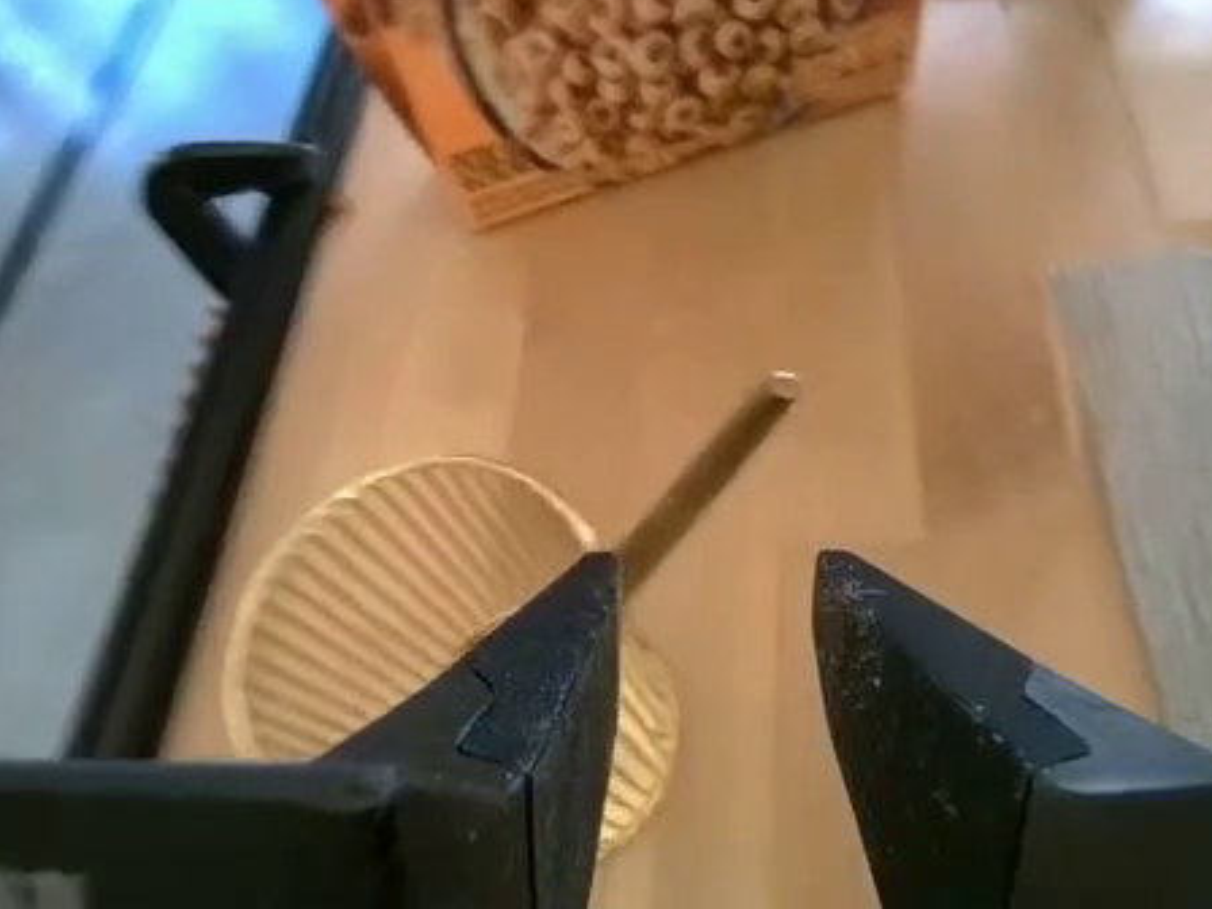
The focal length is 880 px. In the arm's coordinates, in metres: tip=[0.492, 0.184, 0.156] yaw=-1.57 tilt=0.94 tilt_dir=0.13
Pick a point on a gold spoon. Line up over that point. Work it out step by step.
Gold spoon: pixel (699, 480)
Spot straight below the gripper: (779, 812)
Offset right in the image ≈ -0.016 m
Offset up in the image ≈ 0.100 m
Image right, in the arm's axes = (cos(yaw), sin(yaw)) = (cos(-1.57), sin(-1.57)) = (0.001, -1.000)
Image up, in the arm's axes = (-sin(yaw), cos(yaw)) = (1.000, 0.001)
Move = offset right × image right + offset up × image up = -0.016 × (0.001, -1.000) + 0.100 × (1.000, 0.001) = (0.100, 0.016) m
Goal = tip + move = (0.492, 0.184) + (0.100, 0.016) = (0.592, 0.200) m
Length of the move = √(0.100² + 0.016²) = 0.101 m
Lined up before the move (within 0.02 m)? 0.101 ≥ 0.02, so no
